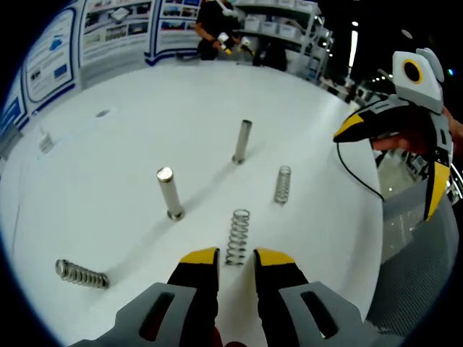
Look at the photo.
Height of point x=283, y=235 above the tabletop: 0.0 cm
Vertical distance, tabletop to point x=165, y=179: 5.6 cm
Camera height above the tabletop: 13.3 cm
